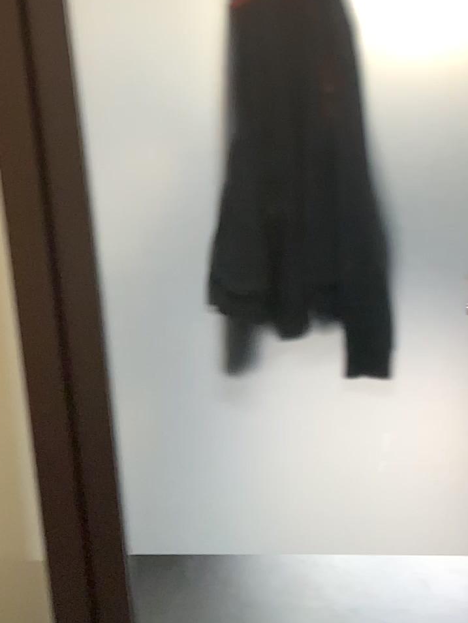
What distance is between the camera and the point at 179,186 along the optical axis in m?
1.87

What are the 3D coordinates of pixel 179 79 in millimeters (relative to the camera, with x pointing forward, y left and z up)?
(1805, 98, 408)

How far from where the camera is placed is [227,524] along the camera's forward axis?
2051 millimetres

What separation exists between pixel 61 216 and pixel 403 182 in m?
0.62

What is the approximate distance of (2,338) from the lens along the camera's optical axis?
6.69 feet

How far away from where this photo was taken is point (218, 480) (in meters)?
2.04

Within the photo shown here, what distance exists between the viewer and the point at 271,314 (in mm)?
1973

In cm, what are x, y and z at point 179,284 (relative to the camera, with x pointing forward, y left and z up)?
(193, 10, 5)

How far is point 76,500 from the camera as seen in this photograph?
2.07 metres

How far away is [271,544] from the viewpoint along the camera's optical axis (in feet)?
6.64

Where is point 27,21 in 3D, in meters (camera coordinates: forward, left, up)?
(1.78, 0.36, 0.51)

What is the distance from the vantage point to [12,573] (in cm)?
228

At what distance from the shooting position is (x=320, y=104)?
180 cm
